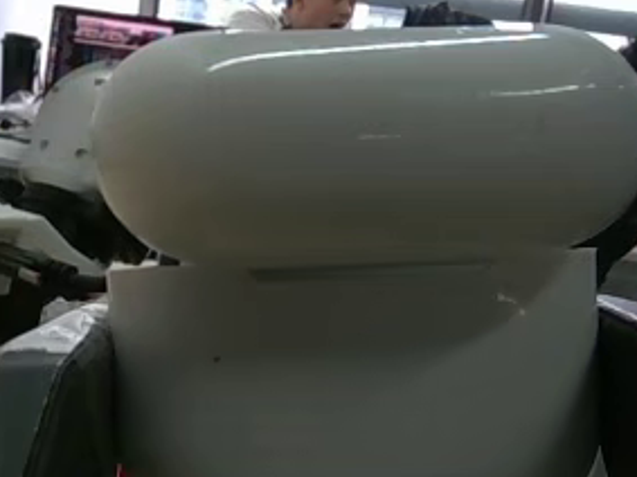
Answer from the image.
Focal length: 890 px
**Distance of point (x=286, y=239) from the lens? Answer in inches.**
3 inches

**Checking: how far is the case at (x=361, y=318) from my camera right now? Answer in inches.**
4 inches

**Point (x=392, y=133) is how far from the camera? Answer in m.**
0.08 metres

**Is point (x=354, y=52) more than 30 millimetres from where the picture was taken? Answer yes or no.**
yes

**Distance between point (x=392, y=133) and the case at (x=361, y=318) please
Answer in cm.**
2 centimetres

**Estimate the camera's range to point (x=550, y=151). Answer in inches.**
3 inches

